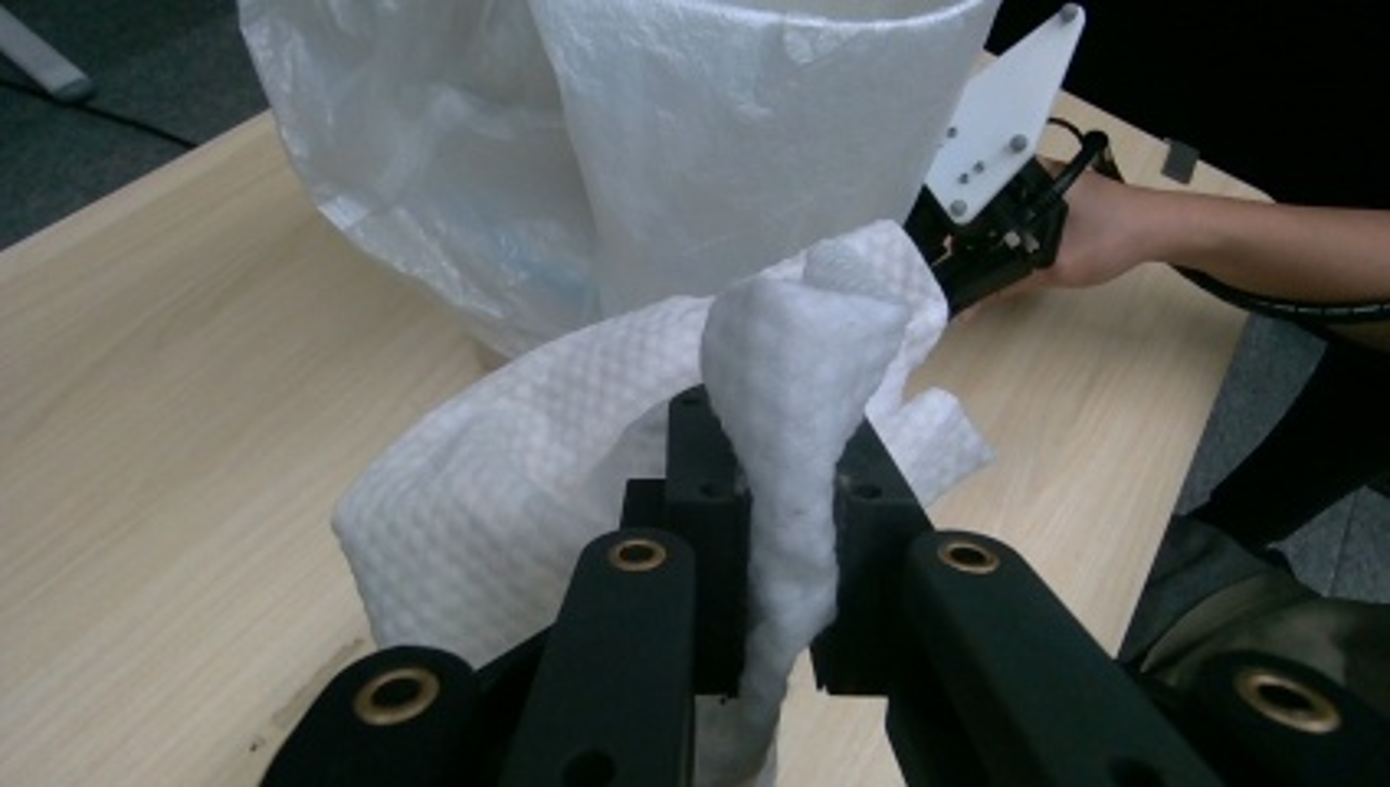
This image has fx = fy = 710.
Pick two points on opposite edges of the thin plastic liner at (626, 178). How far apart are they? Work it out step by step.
True size ≈ 19.6 cm
Endpoints: (303, 178), (919, 178)
Size in pixels = 919 − 303 = 616 px
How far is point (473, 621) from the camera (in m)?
0.120
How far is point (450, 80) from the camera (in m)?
0.200
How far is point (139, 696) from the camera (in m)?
0.293
